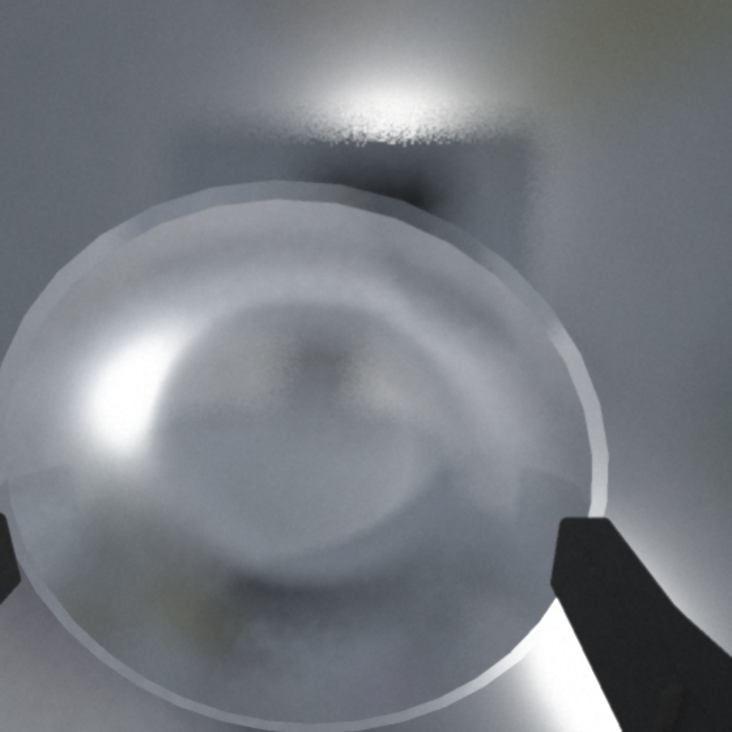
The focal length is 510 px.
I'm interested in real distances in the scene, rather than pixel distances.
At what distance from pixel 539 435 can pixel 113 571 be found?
101 mm

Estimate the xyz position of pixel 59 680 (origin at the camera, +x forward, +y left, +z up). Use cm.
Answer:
(15.1, 9.1, -9.3)

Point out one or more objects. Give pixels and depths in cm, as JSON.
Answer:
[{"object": "bowl", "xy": [297, 455], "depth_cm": 12.4}]

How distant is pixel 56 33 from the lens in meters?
0.102

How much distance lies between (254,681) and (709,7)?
174 mm

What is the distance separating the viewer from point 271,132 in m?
0.107

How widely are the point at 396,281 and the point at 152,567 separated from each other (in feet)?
0.296

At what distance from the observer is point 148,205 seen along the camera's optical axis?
11.1cm

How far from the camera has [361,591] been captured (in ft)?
0.430

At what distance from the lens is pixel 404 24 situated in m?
0.100

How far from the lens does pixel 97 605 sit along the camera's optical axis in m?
0.115

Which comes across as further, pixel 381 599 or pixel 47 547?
pixel 381 599

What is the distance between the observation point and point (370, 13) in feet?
0.328

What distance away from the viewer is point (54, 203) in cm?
11.2

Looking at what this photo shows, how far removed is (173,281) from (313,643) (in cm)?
9.4

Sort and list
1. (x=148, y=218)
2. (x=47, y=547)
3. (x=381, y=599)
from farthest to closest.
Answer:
(x=381, y=599), (x=47, y=547), (x=148, y=218)

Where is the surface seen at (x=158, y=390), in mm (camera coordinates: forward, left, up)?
(117, 47, -6)

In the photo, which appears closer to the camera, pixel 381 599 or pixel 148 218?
pixel 148 218
